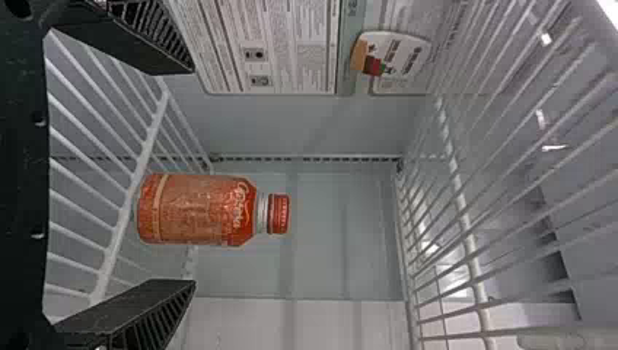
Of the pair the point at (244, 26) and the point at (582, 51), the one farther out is the point at (244, 26).
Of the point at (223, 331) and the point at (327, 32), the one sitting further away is the point at (223, 331).
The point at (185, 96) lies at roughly 35cm from the camera.
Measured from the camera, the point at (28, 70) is 7cm away.
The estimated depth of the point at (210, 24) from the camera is 27cm.
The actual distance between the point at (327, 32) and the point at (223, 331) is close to 35cm.
